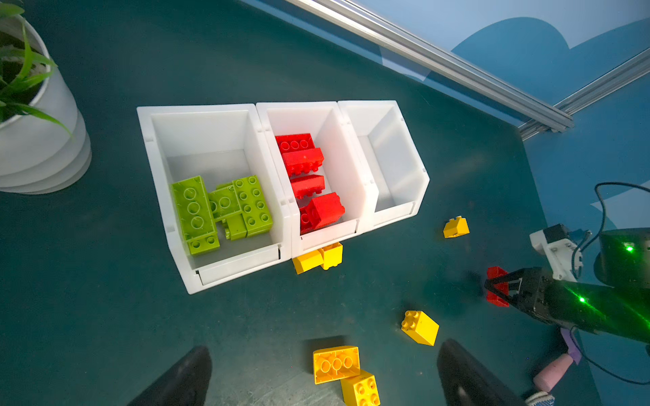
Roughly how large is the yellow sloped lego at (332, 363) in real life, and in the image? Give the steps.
Physical size ≈ 6.2 cm
Edges: (313, 367), (359, 360)
Size in the image = √((359 - 313)² + (367 - 360)²) = 47 px
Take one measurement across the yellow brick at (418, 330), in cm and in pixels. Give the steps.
Physical size ≈ 4.1 cm
Edges: (415, 340), (425, 313)
Size in the image = √((425 - 415)² + (340 - 313)²) = 29 px
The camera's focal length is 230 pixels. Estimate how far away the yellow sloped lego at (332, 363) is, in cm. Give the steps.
Distance from the camera = focal length · physical size / size in the image = 230 · 6.2 / 47 = 30.3 cm
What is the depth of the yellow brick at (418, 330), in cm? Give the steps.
Distance from the camera = focal length · physical size / size in the image = 230 · 4.1 / 29 = 32.5 cm
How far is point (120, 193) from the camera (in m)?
0.268
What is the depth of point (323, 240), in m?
0.307
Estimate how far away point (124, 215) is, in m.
0.264
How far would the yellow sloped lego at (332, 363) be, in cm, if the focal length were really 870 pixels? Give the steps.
Distance from the camera = focal length · physical size / size in the image = 870 · 6.2 / 47 = 114.8 cm
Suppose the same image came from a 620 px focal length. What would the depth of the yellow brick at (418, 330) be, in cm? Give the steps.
Distance from the camera = focal length · physical size / size in the image = 620 · 4.1 / 29 = 87.7 cm
